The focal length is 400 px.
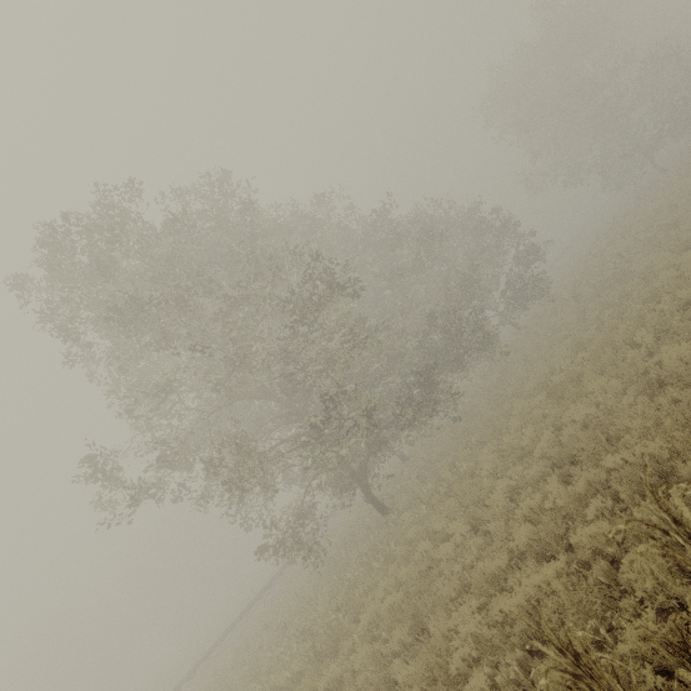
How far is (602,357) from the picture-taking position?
1095 centimetres

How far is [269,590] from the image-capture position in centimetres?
2629

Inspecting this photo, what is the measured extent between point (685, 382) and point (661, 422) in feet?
3.61

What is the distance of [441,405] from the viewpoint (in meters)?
17.5

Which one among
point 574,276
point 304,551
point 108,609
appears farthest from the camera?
point 108,609

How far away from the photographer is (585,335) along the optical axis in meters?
14.9

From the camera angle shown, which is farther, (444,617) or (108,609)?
(108,609)

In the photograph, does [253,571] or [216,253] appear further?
[253,571]

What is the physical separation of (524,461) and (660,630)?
679cm

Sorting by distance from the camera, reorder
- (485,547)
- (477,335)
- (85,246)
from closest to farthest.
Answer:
(485,547), (85,246), (477,335)

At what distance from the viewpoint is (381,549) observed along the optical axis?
1375 centimetres

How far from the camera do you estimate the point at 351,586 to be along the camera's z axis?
13024 mm

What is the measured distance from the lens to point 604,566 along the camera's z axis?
18.0ft

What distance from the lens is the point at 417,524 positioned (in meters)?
13.3

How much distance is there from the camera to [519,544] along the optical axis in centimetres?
713

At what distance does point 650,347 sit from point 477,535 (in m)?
6.34

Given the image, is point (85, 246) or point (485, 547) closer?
point (485, 547)
